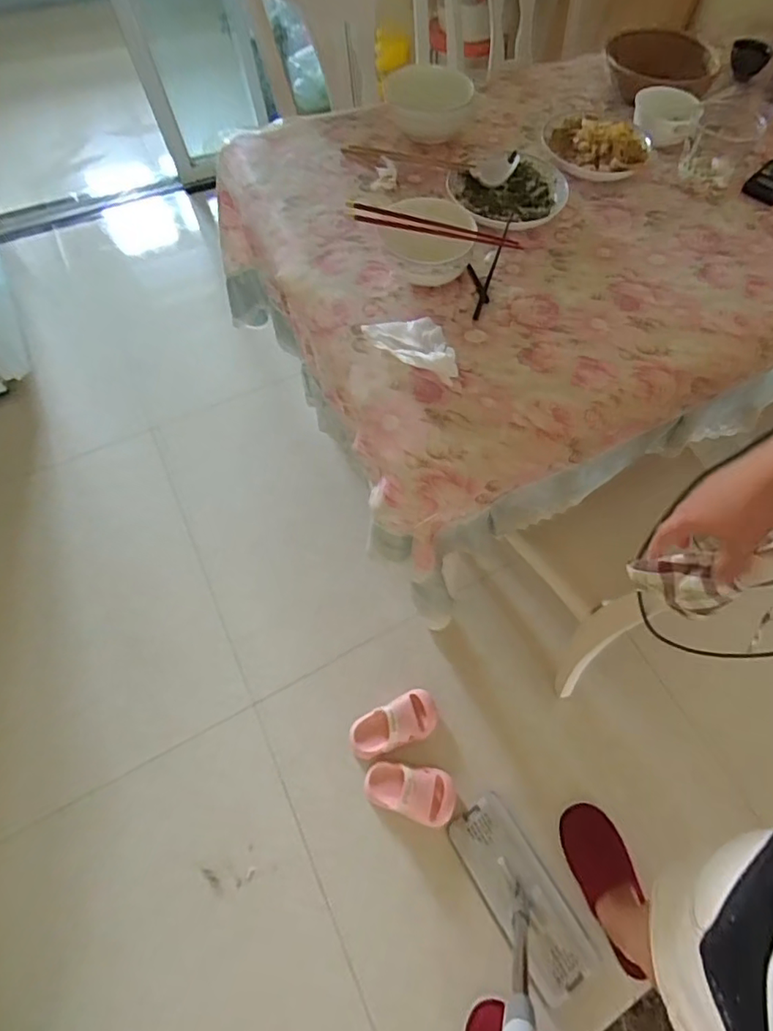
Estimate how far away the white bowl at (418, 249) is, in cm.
78.0
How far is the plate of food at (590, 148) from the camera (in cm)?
97.1
